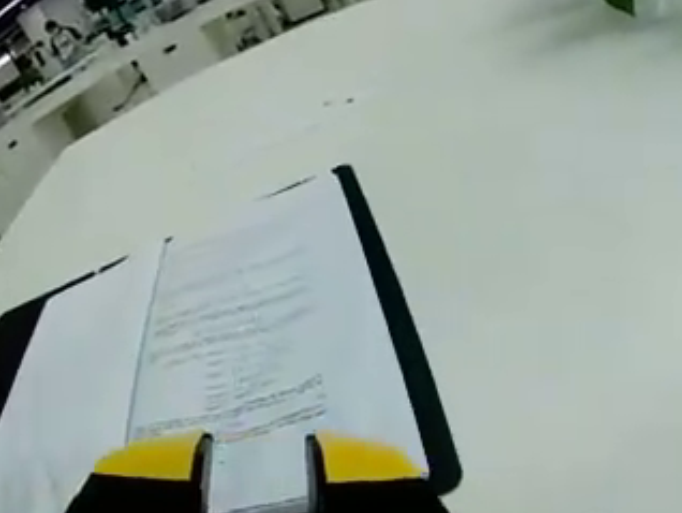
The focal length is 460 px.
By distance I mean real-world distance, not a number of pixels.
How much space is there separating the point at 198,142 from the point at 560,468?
2.043ft

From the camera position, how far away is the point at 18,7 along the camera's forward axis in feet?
13.740

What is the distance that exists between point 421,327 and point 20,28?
6431 mm

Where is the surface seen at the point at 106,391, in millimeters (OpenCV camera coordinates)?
(-176, 107, 303)

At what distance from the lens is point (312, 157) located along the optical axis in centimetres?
47.6

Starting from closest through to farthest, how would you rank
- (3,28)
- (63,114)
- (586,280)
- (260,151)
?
(586,280)
(260,151)
(63,114)
(3,28)

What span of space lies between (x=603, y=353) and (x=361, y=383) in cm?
13.8

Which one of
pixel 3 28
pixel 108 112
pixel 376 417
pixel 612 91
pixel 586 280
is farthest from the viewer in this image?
pixel 3 28

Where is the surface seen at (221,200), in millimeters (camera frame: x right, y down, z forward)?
(-128, -61, 478)

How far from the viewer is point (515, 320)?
0.252 meters

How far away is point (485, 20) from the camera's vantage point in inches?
24.84

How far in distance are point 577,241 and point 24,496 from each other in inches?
17.09

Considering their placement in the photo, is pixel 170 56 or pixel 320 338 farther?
pixel 170 56

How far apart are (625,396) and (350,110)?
44.2 centimetres

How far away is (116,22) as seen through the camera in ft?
14.579

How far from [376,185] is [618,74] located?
1.009ft

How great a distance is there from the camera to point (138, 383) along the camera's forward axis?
0.980ft

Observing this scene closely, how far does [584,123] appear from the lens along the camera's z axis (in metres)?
0.360

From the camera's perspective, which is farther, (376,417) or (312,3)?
(312,3)

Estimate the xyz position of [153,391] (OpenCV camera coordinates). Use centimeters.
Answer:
(-12.8, 9.7, 28.9)

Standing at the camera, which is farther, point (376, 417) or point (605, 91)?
point (605, 91)

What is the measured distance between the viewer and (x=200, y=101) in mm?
819

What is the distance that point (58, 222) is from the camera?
0.640 meters
